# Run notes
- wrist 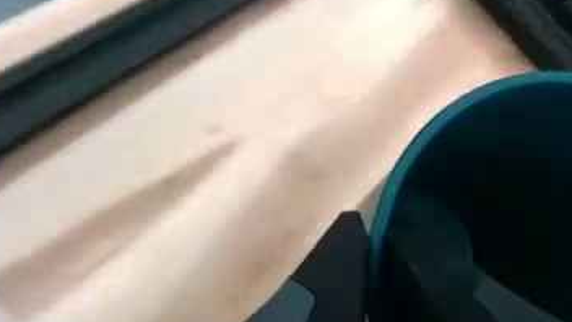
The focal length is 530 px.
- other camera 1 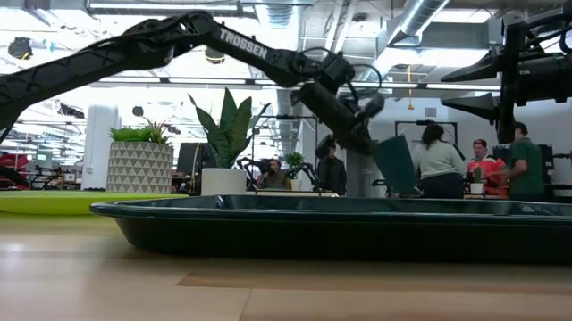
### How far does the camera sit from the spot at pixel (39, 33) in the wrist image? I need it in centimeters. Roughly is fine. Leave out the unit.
20

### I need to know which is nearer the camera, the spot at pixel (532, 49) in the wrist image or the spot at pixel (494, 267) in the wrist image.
spot at pixel (494, 267) in the wrist image

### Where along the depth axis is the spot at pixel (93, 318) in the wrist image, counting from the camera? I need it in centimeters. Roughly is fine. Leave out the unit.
18

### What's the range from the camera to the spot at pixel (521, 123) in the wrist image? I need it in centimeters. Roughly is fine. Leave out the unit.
12

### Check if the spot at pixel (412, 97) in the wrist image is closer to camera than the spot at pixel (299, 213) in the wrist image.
No

